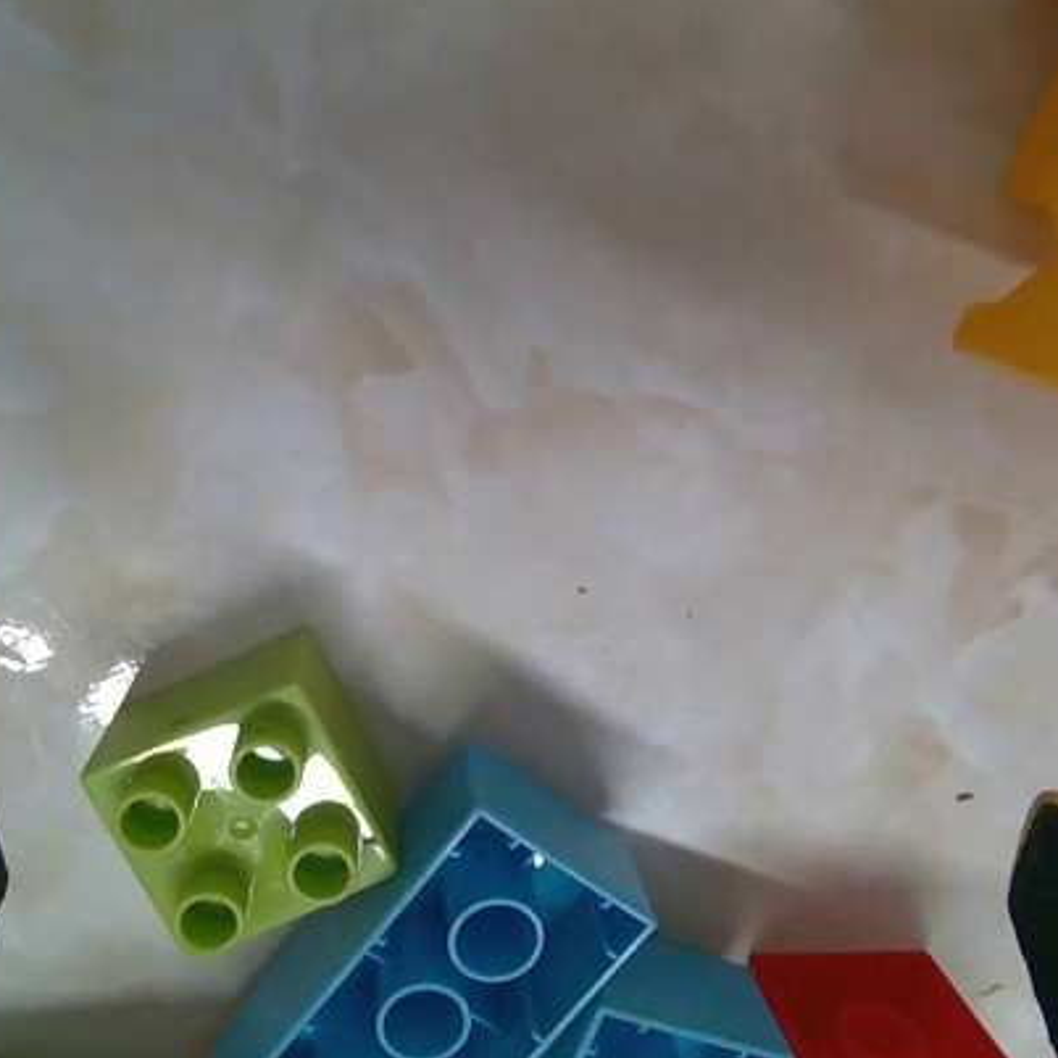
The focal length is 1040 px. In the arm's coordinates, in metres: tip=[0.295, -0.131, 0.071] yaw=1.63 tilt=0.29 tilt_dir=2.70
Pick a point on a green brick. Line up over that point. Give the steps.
Green brick: at (238, 785)
Where the gripper would land: (443, 610)
Gap right in the picture ≈ -0.028 m
Gap up in the picture ≈ -0.013 m
Picture right, in the arm's axes = (cos(yaw), sin(yaw)) = (cos(1.63), sin(1.63)) = (-0.059, 0.998)
Picture up, in the arm's axes = (-sin(yaw), cos(yaw)) = (-0.998, -0.059)
Move = gap right * picture right + gap up * picture up = -0.028 * (-0.059, 0.998) + (-0.013) * (-0.998, -0.059) = (0.015, -0.027) m
Target = tip + move = (0.295, -0.131) + (0.015, -0.027) = (0.310, -0.158) m
Distance to move = sqrt(0.015^2 + (-0.027)^2) = 0.031 m
Lined up to begin with (within 0.02 m)? 0.031 >= 0.02, so no
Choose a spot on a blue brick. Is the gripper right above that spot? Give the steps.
Blue brick: at (453, 969)
Where the gripper would land: (443, 610)
Gap right in the picture ≈ 0.000 m
Gap up in the picture ≈ -0.045 m
Picture right, in the arm's axes = (cos(yaw), sin(yaw)) = (cos(1.63), sin(1.63)) = (-0.059, 0.998)
Picture up, in the arm's axes = (-sin(yaw), cos(yaw)) = (-0.998, -0.059)
Move = gap right * picture right + gap up * picture up = 0.000 * (-0.059, 0.998) + (-0.045) * (-0.998, -0.059) = (0.045, 0.003) m
Target = tip + move = (0.295, -0.131) + (0.045, 0.003) = (0.340, -0.128) m
Distance to move = sqrt(0.045^2 + 0.003^2) = 0.045 m
Lined up (within 0.02 m)? 0.045 >= 0.02, so no
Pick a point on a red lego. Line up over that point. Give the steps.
Red lego: at (864, 1017)
Where the gripper would land: (443, 610)
Gap right in the picture ≈ 0.064 m
Gap up in the picture ≈ -0.064 m
Picture right, in the arm's axes = (cos(yaw), sin(yaw)) = (cos(1.63), sin(1.63)) = (-0.059, 0.998)
Picture up, in the arm's axes = (-sin(yaw), cos(yaw)) = (-0.998, -0.059)
Move = gap right * picture right + gap up * picture up = 0.064 * (-0.059, 0.998) + (-0.064) * (-0.998, -0.059) = (0.060, 0.068) m
Target = tip + move = (0.295, -0.131) + (0.060, 0.068) = (0.355, -0.063) m
Distance to move = sqrt(0.060^2 + 0.068^2) = 0.091 m
Lined up to begin with (within 0.02 m)? 0.091 >= 0.02, so no
